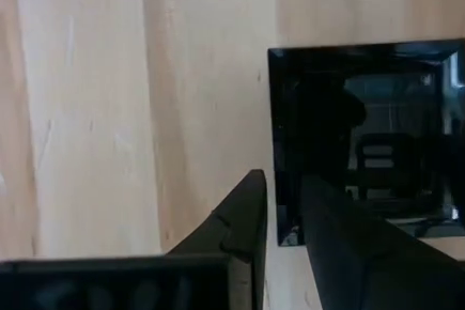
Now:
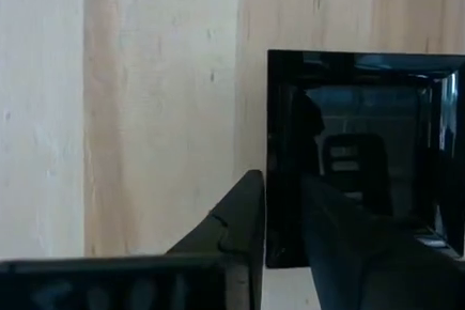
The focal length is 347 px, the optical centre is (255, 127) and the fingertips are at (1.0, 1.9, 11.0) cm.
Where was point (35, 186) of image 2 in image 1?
[117, 184]
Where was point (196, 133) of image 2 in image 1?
[246, 129]
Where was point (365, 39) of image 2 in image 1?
[399, 28]
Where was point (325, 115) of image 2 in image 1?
[367, 105]
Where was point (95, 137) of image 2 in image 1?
[162, 139]
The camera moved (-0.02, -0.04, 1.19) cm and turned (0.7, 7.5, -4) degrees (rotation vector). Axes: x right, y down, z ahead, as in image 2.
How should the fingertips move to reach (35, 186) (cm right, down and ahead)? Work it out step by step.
In image 1: (117, 184)
Lens distortion: small
Without the rotation = (117, 184) rotated by (-0.7, -7.5, 4) degrees = (57, 180)
Shift in x = 57 - 35 = 22 px
Pixels from centre = 57 - 255 = -198 px
Depth = (focal length * move right - pixels from centre * move ahead) / shift = (347 * (-0.02) - (-198) * 1.19) / 22 = (-6.94 - (-235.62)) / 22 = 228.68 / 22 = 10.4 cm
Right of the camera = (x - centre x) * depth / focal length = (35 - 255) * 10.4 / 347 = -6.6 cm
Down from the camera = (y - centre y) * depth / focal length = (186 - 127) * 10.4 / 347 = 1.8 cm
From the fingertips = (right, down, depth) - fingertips = (-6.6, 1.8, 10.4) - (1.0, 1.9, 11.0) = (-7.6, -0.1, -0.6) cm
Between the fingers? no
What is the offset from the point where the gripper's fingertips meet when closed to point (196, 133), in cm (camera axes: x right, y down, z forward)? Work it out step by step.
In image 1: (246, 129)
Lens distortion: small
Without the rotation = (246, 129) rotated by (-0.7, -7.5, 4) degrees = (200, 131)
Shift in x = 200 - 196 = 4 px, too small to triangulate
Depth by eye ~ 10.9 cm
Right of the camera = (x - centre x) * depth / focal length = (196 - 255) * 10.9 / 347 = -1.9 cm
Down from the camera = (y - centre y) * depth / focal length = (133 - 127) * 10.9 / 347 = 0.2 cm
From the fingertips = (right, down, depth) - fingertips = (-1.9, 0.2, 10.9) - (1.0, 1.9, 11.0) = (-2.9, -1.7, -0.1) cm
Between the fingers? maybe
